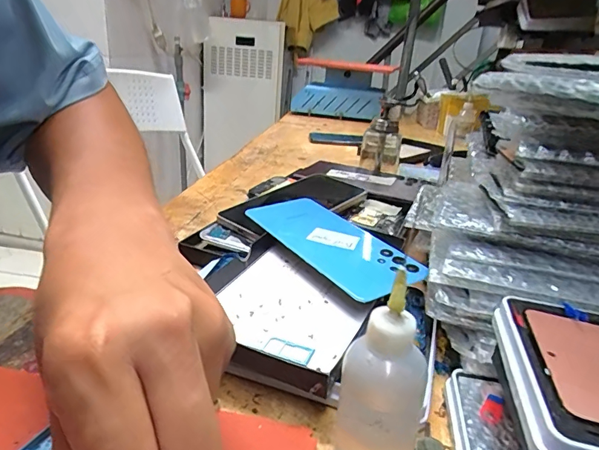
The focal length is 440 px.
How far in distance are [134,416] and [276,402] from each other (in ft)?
0.40

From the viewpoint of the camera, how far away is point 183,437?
14.4 centimetres

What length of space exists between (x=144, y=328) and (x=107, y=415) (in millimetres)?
27

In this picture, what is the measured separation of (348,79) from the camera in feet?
3.59

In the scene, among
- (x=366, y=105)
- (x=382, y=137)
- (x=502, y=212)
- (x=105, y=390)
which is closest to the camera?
(x=105, y=390)

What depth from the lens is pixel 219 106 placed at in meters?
1.97

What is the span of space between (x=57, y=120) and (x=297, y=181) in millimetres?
286

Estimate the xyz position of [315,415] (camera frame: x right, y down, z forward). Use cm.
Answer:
(0.9, 10.5, 24.4)

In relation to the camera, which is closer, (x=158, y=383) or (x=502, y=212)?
(x=158, y=383)

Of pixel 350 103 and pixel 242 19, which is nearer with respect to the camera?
pixel 350 103

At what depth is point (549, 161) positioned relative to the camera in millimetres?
240

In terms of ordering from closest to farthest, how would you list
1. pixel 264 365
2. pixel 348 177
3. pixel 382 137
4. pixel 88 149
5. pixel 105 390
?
pixel 105 390 → pixel 264 365 → pixel 88 149 → pixel 348 177 → pixel 382 137

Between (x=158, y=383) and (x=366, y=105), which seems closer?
(x=158, y=383)

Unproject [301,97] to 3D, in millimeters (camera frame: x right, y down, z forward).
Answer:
(6, -325, 1124)

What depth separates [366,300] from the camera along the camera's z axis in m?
0.28

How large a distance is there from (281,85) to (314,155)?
1.28 metres

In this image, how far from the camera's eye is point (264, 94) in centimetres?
195.2

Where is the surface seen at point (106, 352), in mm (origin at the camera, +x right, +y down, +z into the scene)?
(-60, 40, 138)

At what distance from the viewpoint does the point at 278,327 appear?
27.9cm

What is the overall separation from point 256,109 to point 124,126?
169.9 centimetres

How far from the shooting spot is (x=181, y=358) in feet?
0.49

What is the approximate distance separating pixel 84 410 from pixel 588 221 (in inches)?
10.06

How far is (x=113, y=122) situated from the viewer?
1.075 feet
